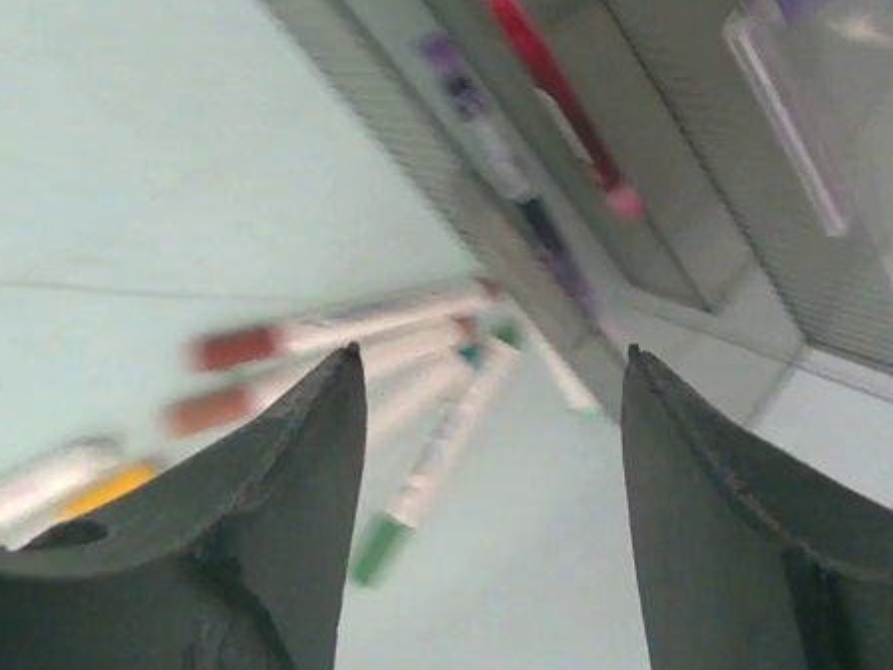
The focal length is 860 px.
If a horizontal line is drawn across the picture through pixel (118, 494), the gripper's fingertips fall above it.
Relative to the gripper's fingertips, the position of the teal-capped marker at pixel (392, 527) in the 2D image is lower.
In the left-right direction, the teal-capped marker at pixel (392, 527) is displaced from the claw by 4.3 cm left.
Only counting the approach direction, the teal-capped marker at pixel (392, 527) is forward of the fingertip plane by 5.8 cm.
